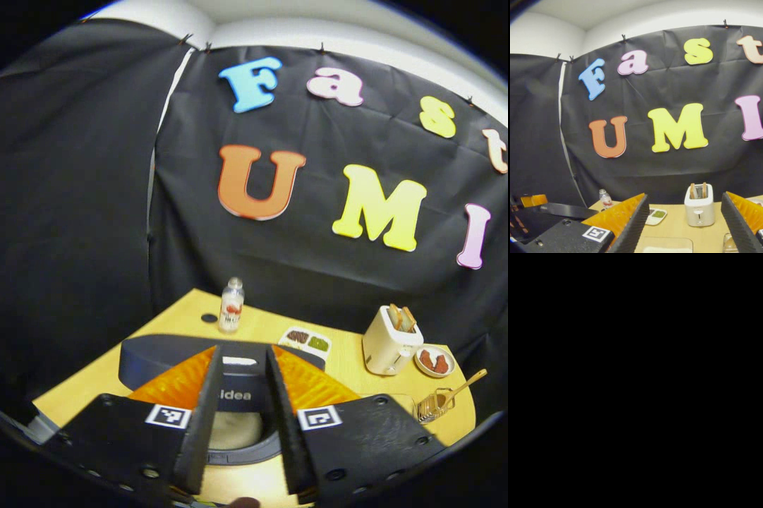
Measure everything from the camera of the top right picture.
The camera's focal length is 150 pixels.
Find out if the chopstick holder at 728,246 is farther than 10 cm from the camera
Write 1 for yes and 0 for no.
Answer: 1
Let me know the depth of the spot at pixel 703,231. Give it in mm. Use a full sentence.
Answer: Measured from the camera, the spot at pixel 703,231 is 445 mm away.
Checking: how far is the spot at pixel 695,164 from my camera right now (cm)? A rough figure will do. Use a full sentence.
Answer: The spot at pixel 695,164 has a depth from the camera of 82 cm.
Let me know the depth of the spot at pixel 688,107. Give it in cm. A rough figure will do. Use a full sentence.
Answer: The spot at pixel 688,107 has a depth from the camera of 88 cm.
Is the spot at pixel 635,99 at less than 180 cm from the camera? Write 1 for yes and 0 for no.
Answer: 1
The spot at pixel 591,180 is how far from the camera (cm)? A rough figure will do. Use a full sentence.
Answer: From the lens, the spot at pixel 591,180 is about 109 cm away.
